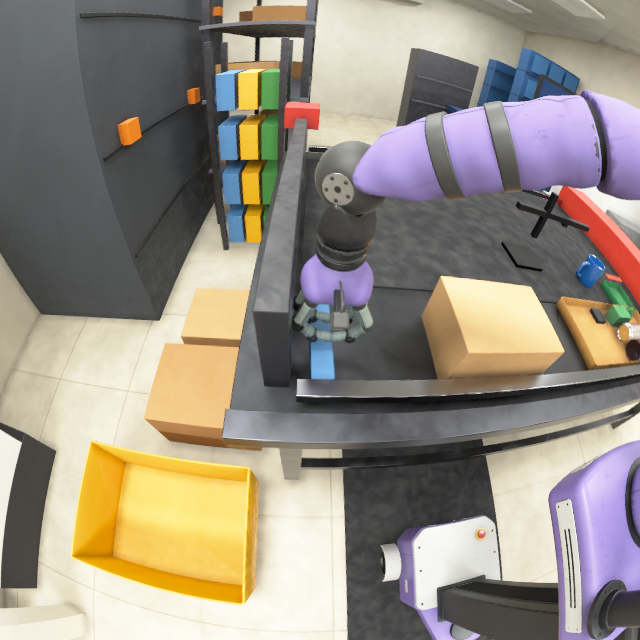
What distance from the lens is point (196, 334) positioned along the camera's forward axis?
125.8cm

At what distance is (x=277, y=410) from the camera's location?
1.421 feet

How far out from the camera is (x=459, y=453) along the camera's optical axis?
1.001m

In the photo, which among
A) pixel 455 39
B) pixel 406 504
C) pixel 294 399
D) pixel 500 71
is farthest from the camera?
pixel 455 39

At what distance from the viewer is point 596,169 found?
0.127 meters

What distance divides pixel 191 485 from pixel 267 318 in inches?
42.65

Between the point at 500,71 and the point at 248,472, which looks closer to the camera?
the point at 248,472

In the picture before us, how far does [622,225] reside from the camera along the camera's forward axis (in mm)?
1632

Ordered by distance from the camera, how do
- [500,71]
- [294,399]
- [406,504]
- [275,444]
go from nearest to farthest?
[275,444], [294,399], [406,504], [500,71]

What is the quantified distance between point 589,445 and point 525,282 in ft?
4.831

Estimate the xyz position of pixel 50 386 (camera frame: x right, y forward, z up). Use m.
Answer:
(-1.513, 1.190, -0.373)

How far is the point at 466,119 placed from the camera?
6.67 inches

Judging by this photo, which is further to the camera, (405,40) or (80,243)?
(405,40)

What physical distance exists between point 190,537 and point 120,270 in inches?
48.98

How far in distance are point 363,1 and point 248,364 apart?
21.180 feet

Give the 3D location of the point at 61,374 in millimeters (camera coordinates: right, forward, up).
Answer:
(-1461, 1249, -308)

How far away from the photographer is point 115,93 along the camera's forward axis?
0.767 m

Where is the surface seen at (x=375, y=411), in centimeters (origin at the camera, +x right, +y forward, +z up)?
(8.5, 44.4, -14.0)

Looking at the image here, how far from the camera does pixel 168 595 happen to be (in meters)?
0.715

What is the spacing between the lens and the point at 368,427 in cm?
40.1

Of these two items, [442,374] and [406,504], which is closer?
[442,374]

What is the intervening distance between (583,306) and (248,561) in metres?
1.275

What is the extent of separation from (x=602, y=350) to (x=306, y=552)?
1200 millimetres
